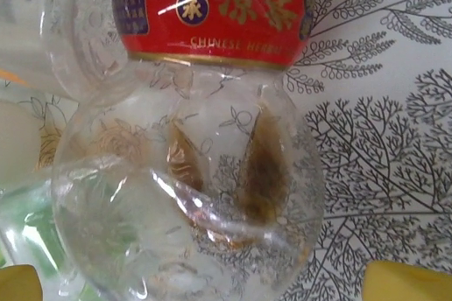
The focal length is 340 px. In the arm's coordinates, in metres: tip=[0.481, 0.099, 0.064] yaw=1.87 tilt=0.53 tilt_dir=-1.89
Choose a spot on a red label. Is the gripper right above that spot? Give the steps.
Red label: at (219, 1)
Going straight down, the gripper lands at: (252, 224)
Gap right in the image ≈ 0.008 m (measured in the arm's xy plane; from this camera angle, the point appears left of the landing spot)
Gap up in the image ≈ 0.071 m
Image right, in the arm's axes = (cos(yaw), sin(yaw)) = (cos(1.87), sin(1.87)) = (-0.295, 0.956)
Image up, in the arm's axes = (-sin(yaw), cos(yaw)) = (-0.956, -0.295)
Move = gap right * image right + gap up * image up = 0.008 * (-0.295, 0.956) + 0.071 * (-0.956, -0.295) = (-0.070, -0.013) m
Target = tip + move = (0.481, 0.099) + (-0.070, -0.013) = (0.411, 0.086) m
Length of the move = sqrt((-0.070)^2 + (-0.013)^2) = 0.071 m
Lined up (within 0.02 m)? 0.071 >= 0.02, so no
